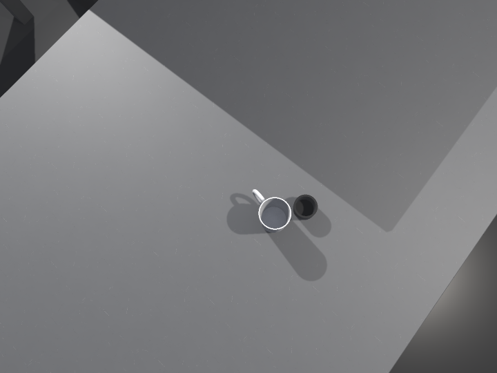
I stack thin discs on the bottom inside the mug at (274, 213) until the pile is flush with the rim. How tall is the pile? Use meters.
about 0.087 m
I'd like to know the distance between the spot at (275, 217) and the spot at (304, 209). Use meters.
about 0.074 m
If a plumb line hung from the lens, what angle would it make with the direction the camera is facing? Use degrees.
about 13°
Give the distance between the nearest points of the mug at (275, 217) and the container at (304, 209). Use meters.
about 0.016 m
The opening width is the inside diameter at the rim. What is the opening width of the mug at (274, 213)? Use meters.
about 0.067 m
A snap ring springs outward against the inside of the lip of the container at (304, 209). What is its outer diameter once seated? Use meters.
about 0.046 m
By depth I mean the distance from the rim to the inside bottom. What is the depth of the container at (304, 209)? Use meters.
about 0.034 m
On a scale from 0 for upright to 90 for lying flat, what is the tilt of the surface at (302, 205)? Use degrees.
about 90°
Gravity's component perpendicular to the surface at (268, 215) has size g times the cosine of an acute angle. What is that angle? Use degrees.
about 0°
